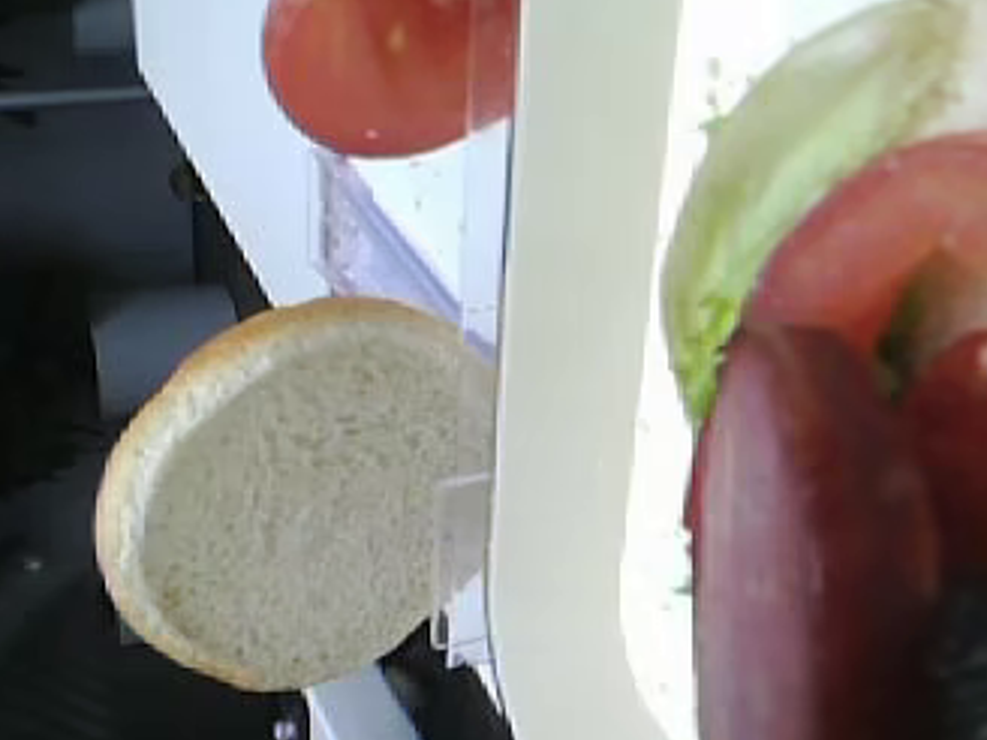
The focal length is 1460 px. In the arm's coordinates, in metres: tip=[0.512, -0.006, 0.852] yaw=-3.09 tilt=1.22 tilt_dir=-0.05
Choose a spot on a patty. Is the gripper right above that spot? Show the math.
Patty: pixel (804, 651)
Going straight down, the gripper lands at: (756, 635)
Offset right in the picture ≈ 0.008 m
Offset up in the picture ≈ 0.003 m
Picture right, in the arm's axes = (cos(yaw), sin(yaw)) = (cos(-3.09), sin(-3.09)) = (-0.999, -0.052)
Picture up, in the arm's axes = (-sin(yaw), cos(yaw)) = (0.052, -0.999)
Move = offset right × picture right + offset up × picture up = 0.008 × (-0.999, -0.052) + 0.003 × (0.052, -0.999) = (-0.008, -0.003) m
New position = tip + move = (0.512, -0.006) + (-0.008, -0.003) = (0.504, -0.009) m
Length of the move = √((-0.008)² + (-0.003)²) = 0.009 m
Lined up (within 0.02 m)? 0.009 < 0.02, so yes
